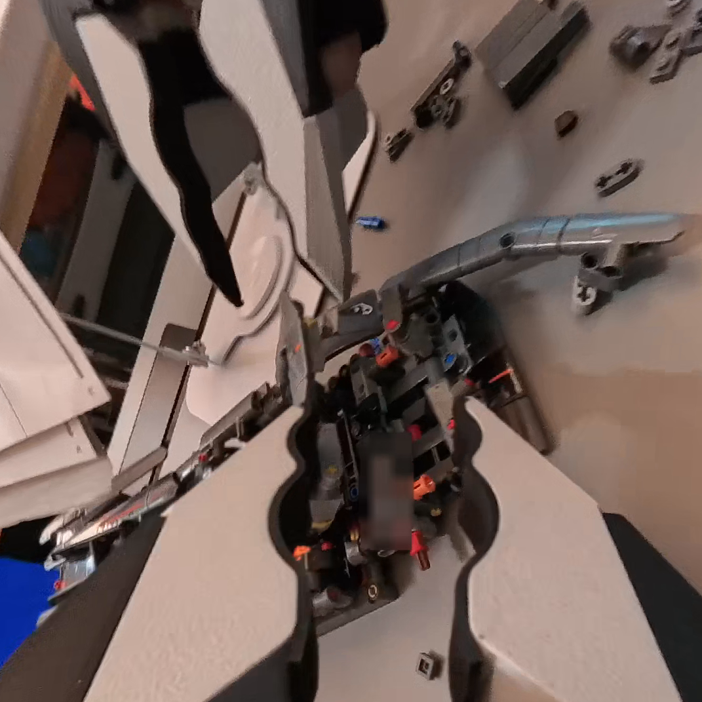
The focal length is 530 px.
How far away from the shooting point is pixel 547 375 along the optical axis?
0.646 ft

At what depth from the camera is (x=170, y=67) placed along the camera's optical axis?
20.8cm

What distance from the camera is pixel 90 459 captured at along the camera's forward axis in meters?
0.235

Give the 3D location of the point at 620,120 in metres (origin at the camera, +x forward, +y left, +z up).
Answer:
(0.215, -0.103, 0.082)

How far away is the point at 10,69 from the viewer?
0.277 m

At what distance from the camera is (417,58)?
0.349 meters

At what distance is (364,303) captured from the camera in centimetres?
23.1

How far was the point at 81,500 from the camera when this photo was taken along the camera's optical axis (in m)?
0.254

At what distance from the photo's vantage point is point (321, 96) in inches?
7.09

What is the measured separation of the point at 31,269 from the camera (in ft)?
3.973
